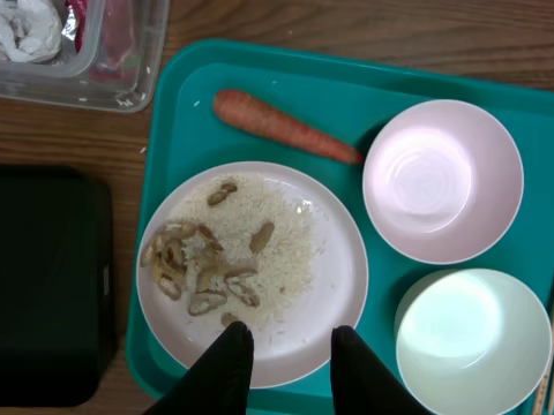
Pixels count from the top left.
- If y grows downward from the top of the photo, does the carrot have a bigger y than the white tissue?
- Yes.
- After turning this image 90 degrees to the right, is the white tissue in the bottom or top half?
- Top.
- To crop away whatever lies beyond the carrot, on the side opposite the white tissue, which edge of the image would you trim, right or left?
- Right.
